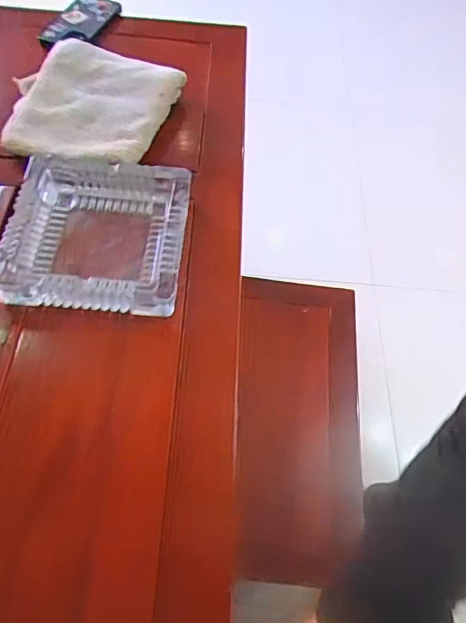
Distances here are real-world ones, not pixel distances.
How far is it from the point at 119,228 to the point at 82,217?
48mm

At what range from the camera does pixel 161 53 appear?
2.564 ft

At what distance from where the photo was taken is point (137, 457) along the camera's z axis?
1.569 ft

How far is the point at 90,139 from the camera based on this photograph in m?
0.588

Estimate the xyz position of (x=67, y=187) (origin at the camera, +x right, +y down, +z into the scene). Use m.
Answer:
(-0.192, -0.144, 0.553)

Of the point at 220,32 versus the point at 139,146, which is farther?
the point at 220,32

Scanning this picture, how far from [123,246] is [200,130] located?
0.244 meters

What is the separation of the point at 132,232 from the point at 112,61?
280 millimetres

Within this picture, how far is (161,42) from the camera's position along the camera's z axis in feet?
2.555

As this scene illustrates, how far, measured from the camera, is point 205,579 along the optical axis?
0.522m

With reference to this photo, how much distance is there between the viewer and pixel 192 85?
78.5cm

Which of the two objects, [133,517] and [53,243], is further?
[53,243]

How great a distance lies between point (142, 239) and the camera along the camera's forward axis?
53.0 centimetres

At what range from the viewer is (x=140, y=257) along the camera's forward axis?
0.515 meters

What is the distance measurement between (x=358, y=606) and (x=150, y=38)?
92.1 cm

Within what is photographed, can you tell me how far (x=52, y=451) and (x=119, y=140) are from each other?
360 millimetres

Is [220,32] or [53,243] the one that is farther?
[220,32]

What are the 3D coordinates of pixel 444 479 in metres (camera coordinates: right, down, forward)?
(0.161, 0.127, 0.359)

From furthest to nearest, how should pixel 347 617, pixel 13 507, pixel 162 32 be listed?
pixel 162 32 > pixel 347 617 > pixel 13 507

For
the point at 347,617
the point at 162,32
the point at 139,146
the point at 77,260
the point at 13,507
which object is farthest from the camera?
the point at 162,32

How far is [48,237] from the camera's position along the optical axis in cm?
52.0

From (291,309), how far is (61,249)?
453 mm

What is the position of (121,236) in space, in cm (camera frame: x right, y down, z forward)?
(-12.4, -8.4, 52.8)
